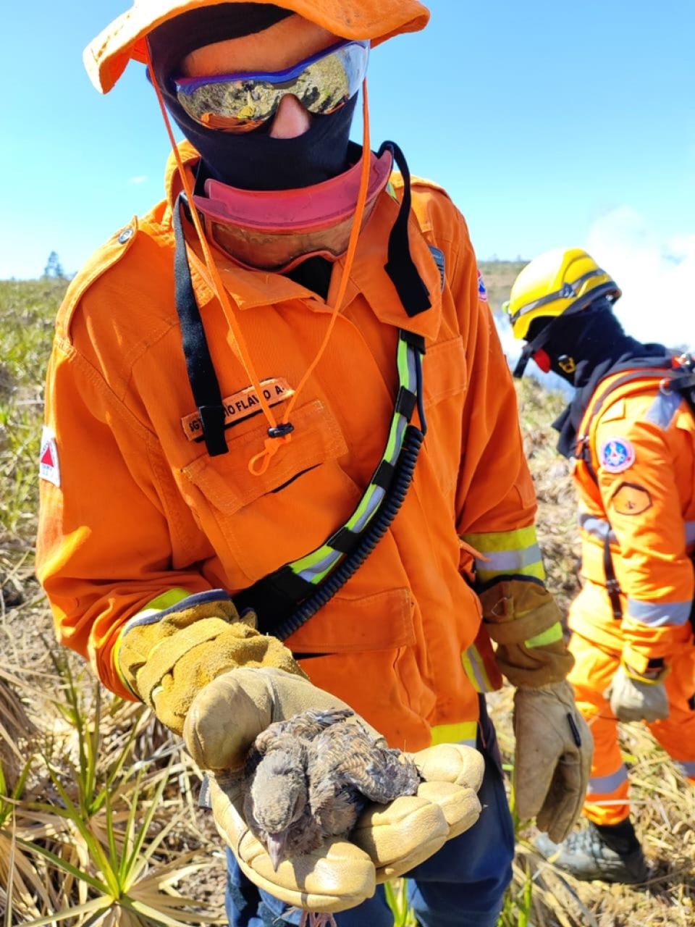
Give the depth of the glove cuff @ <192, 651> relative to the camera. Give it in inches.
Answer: 25.8
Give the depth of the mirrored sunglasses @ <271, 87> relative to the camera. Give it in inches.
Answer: 27.8
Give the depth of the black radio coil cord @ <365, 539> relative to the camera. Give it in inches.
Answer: 30.3
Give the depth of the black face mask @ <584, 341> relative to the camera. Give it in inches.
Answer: 57.8
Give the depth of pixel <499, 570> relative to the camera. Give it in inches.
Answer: 37.4
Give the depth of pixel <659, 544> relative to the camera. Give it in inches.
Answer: 48.9
